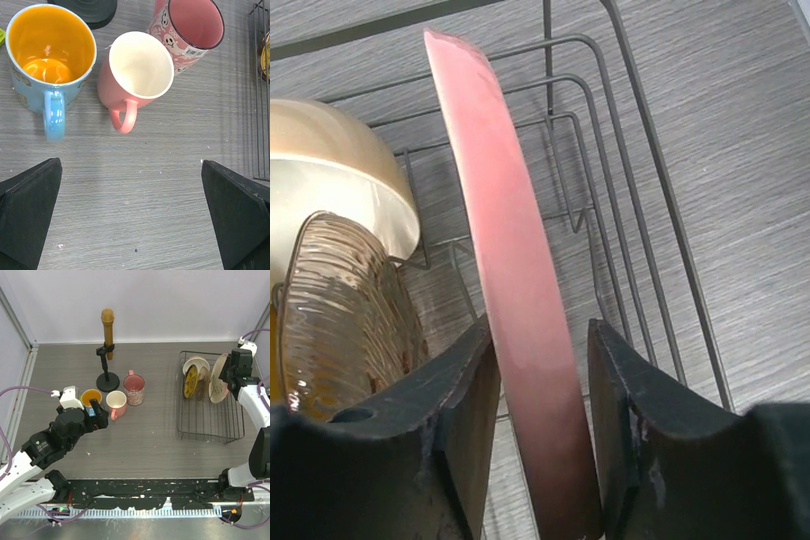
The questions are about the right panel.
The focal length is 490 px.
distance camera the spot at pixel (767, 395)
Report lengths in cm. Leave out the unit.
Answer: 29.1
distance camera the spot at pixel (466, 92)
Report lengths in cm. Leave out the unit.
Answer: 11.1
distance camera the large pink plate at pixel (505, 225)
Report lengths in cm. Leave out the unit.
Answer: 10.3
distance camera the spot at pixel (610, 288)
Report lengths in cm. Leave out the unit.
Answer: 30.5
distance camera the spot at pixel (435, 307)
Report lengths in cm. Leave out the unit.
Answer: 31.1
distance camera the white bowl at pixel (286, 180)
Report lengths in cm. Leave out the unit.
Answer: 26.9
